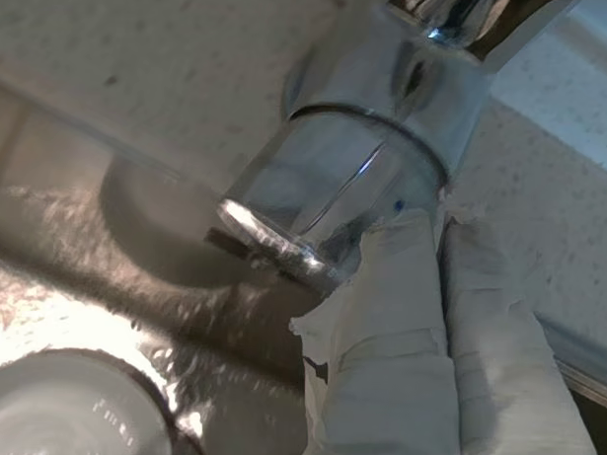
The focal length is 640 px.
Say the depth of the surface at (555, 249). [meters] It's about 0.276 m away.
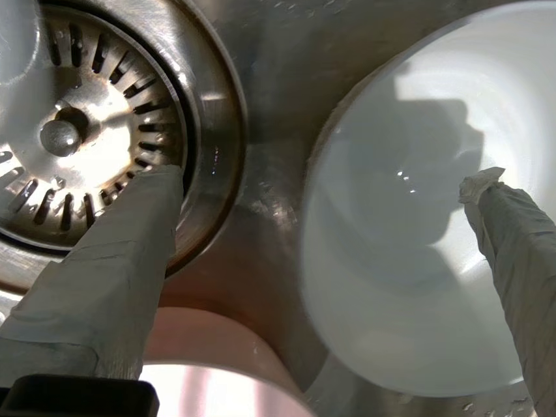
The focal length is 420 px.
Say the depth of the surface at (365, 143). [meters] It's about 0.184 m away.
